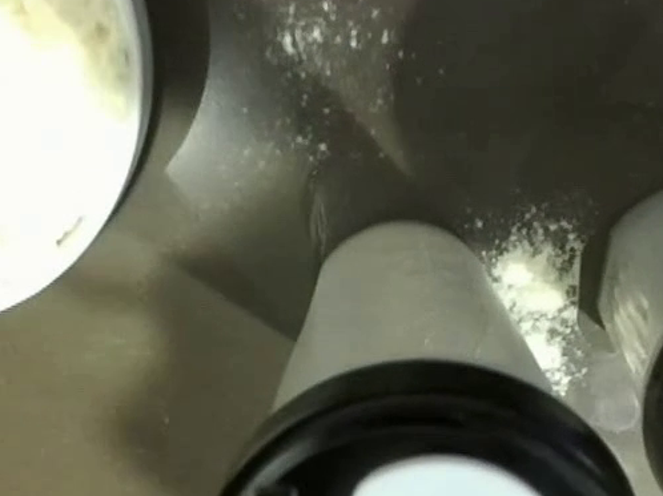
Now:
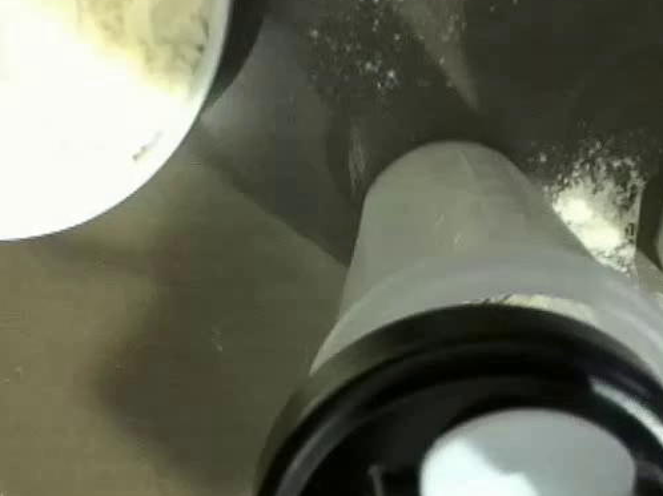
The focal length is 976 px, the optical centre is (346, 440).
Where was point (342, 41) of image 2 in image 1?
[272, 117]
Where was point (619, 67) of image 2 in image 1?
[550, 133]
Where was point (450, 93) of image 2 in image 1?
[383, 163]
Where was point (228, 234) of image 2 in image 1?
[169, 309]
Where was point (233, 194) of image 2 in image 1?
[174, 271]
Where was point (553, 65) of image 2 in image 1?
[483, 134]
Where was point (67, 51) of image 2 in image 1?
out of view
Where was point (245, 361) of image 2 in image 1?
[193, 432]
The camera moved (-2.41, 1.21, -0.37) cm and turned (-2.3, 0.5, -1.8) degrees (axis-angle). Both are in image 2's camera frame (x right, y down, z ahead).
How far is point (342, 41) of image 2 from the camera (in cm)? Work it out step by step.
In image 1: (272, 117)
Lens distortion: small
With the camera's turn undone = (272, 117) rotated by (2.3, -0.5, 1.8) degrees = (273, 70)
Parallax in x = 273 − 342 = -69 px
Pixels from centre = 273 − 346 = -73 px
Depth = (focal length × move right − pixels from centre × move ahead) / parallax = (976 × (-2.41) − (-73) × (-0.37)) / (-69) = (-2352.16 − 27.01) / (-69) = -2379.17 / (-69) = 34.5 cm
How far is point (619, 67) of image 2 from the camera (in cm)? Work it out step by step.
In image 1: (550, 133)
Lens distortion: small
With the camera's turn undone = (550, 133) rotated by (2.3, -0.5, 1.8) degrees = (554, 97)
Parallax in x = 554 − 619 = -65 px
Pixels from centre = 554 − 346 = 208 px
Depth = (focal length × move right − pixels from centre × move ahead) / parallax = (976 × (-2.41) − 208 × (-0.37)) / (-65) = (-2352.16 − (-76.96)) / (-65) = -2275.2 / (-65) = 35.0 cm
